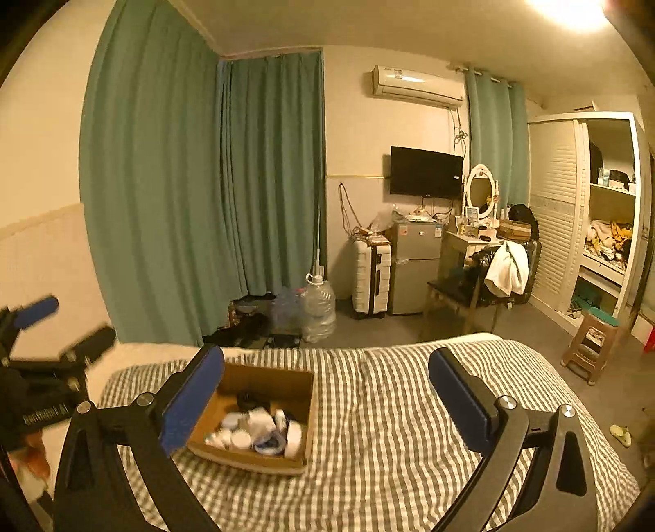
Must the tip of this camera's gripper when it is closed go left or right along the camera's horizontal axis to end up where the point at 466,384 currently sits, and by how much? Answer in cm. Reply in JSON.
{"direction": "right", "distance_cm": 4.9}

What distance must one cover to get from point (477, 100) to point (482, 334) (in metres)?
2.404

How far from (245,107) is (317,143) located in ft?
2.553

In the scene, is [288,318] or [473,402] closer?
[473,402]

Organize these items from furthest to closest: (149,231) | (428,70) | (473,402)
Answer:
(428,70), (149,231), (473,402)

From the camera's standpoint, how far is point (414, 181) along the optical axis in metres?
2.066

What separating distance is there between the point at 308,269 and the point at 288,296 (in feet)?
1.503

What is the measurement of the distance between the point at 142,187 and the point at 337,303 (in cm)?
187.6

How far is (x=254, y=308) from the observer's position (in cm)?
220.2

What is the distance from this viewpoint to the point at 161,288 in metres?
1.149

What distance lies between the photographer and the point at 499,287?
114.1 cm

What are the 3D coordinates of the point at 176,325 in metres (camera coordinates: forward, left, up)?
(1.277, 0.885, -0.298)

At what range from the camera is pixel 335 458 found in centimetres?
39.1

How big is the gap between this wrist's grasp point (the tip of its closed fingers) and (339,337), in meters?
1.806

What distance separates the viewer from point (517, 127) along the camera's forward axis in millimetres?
1801

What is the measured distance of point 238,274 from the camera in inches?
91.46

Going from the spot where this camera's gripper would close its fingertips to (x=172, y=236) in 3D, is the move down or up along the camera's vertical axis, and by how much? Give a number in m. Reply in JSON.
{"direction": "up", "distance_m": 0.259}

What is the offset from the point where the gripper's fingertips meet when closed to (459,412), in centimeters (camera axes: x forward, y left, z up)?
(-5.6, -4.8, -1.4)

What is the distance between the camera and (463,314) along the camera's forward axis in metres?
2.013

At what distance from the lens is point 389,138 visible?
199.3 centimetres

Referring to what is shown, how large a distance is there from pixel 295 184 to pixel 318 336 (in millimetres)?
1332

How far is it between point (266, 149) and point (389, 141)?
3.615ft

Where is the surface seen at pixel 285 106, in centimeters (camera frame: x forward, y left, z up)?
(188.6, 36.6, 150.9)

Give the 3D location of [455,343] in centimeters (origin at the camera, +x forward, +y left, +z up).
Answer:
(67.7, -39.0, -21.1)

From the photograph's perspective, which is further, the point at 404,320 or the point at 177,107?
the point at 404,320

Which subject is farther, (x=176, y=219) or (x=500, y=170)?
(x=500, y=170)

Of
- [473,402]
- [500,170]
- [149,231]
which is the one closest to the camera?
[473,402]
